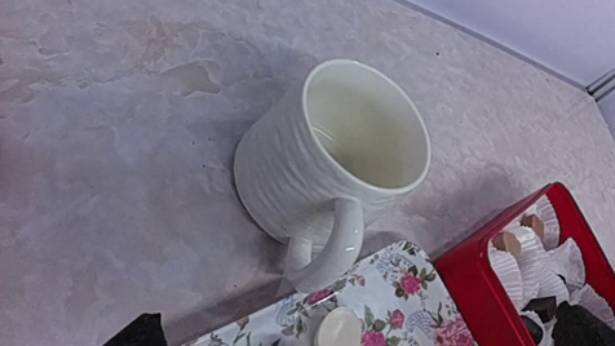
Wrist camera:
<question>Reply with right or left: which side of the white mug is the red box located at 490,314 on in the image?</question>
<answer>right</answer>
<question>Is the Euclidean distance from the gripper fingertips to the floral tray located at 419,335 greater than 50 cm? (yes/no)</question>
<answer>No</answer>
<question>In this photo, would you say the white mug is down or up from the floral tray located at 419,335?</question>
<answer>up</answer>
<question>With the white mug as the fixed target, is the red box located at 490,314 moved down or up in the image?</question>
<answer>up</answer>
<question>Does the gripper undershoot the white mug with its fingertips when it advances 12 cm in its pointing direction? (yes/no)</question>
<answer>Yes</answer>
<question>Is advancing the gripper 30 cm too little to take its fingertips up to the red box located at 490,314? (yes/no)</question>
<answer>No</answer>
